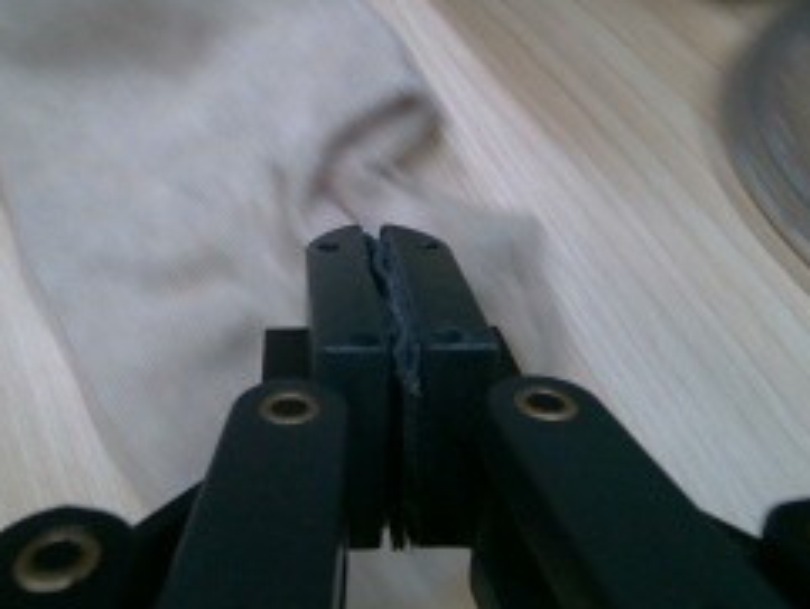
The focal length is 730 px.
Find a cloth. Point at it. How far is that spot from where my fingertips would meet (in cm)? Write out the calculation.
Where the fingertips would meet: at (365, 278), depth ≈ 11.2 cm
Cloth: at (203, 109), depth ≈ 15.7 cm
Forward = object depth - fingertip depth = 15.7 - 11.2 = 4.5 cm
Right of the fingertips ≈ -3.1 cm
Down from the fingertips ≈ -3.4 cm
Distance = √(forward² + right² + down²) = √(4.5² + (-3.1)² + (-3.4)²) = 6.4 cm
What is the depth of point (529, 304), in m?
0.137
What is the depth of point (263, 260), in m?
0.144
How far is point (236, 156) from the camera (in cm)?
15.3
